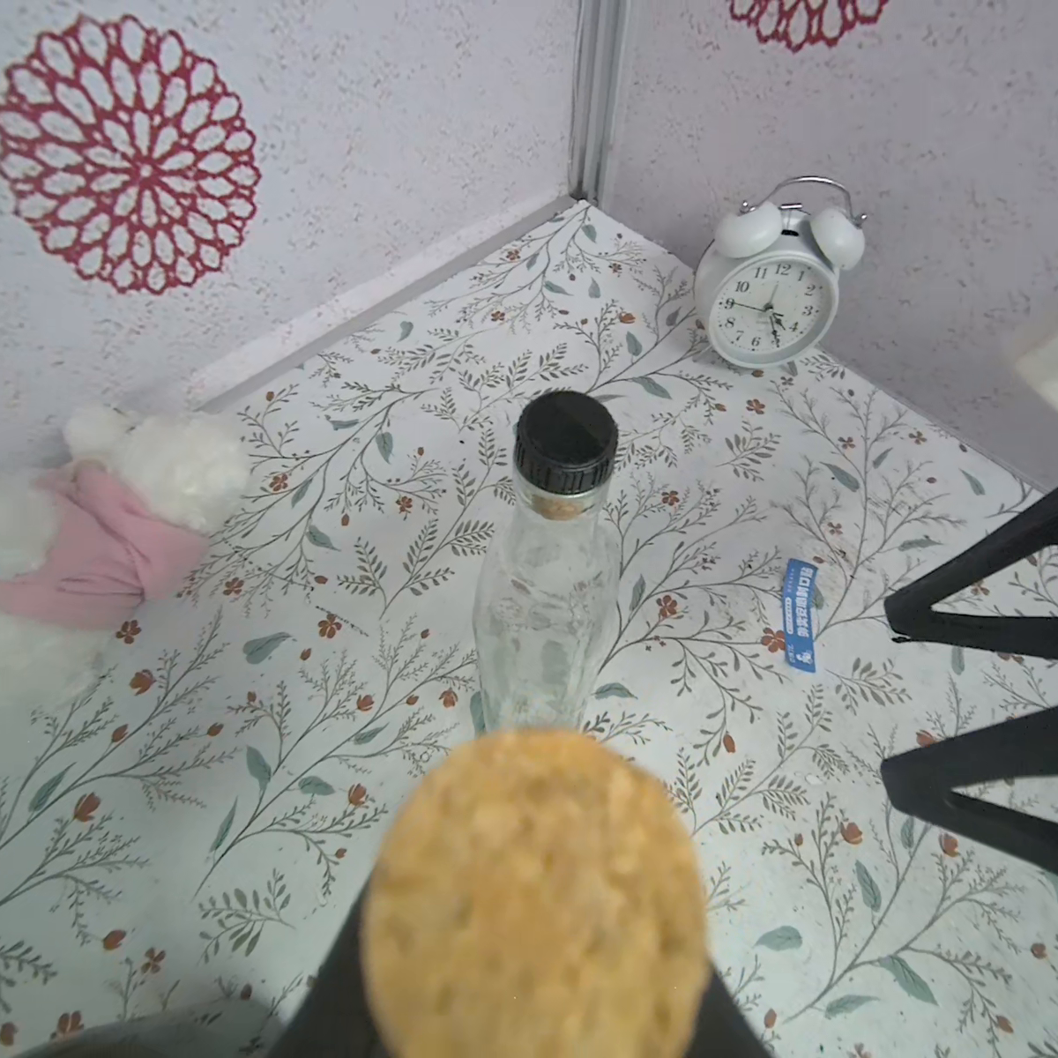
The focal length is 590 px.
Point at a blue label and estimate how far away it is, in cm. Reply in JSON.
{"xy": [801, 575], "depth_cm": 42.7}
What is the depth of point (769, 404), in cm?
51.7
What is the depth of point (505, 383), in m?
0.53
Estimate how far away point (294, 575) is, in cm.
43.4
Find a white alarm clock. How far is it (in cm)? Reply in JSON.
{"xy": [766, 280], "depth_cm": 47.5}
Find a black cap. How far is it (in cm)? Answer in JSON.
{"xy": [566, 428], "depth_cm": 16.1}
